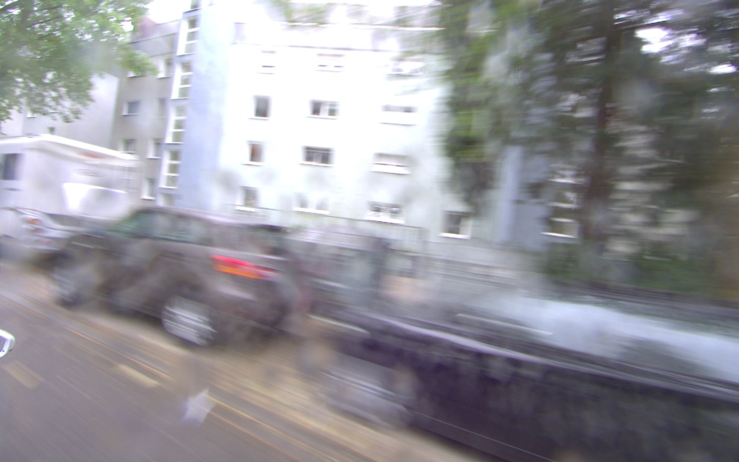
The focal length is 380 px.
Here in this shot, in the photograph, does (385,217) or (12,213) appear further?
(385,217)

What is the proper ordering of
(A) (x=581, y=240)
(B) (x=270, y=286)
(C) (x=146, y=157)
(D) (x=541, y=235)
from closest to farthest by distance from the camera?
(B) (x=270, y=286) → (A) (x=581, y=240) → (D) (x=541, y=235) → (C) (x=146, y=157)

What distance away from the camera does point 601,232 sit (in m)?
11.7

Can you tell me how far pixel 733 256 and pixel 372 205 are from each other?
18583 millimetres

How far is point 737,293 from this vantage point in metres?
4.42

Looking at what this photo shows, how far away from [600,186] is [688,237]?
260cm

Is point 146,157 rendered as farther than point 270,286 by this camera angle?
Yes

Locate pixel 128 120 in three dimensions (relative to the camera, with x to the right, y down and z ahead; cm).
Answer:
(-1806, -866, 2823)

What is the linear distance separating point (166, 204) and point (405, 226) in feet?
51.5

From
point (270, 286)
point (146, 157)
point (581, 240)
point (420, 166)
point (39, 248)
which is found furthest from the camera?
point (146, 157)

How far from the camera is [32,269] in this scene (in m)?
8.19

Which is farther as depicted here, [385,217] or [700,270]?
[385,217]

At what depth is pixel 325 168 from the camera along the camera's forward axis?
22521mm

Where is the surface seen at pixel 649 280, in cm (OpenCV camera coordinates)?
(672, 90, 915)

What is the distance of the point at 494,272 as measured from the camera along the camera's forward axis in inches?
211

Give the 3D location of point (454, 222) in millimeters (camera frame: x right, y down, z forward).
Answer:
(4741, -1022, 21667)

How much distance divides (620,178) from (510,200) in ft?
16.8

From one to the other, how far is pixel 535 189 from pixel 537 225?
3.28 m

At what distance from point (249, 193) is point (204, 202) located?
4.22 metres

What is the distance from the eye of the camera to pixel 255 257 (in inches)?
184

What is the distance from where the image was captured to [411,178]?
21.6m

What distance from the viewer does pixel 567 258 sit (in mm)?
9850

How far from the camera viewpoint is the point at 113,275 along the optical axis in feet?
16.3
